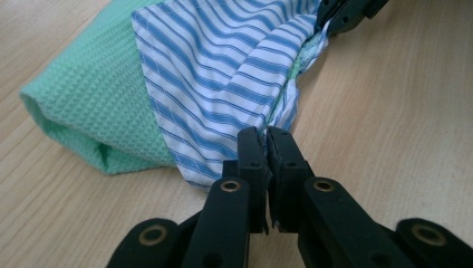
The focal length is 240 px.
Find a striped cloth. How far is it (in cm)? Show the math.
Position in the image: (221, 47)
Edge pixels: (151, 102), (307, 67)
Span in the image = sqrt((307 - 151)^2 + (102 - 67)^2) = 160 px
Real span: about 8.2 cm
Depth = focal length * real span / span in the image = 240 * 8.2 / 160 = 12.3 cm
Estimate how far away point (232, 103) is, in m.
0.108
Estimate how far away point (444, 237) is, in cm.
5.5
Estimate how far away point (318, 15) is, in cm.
13.8
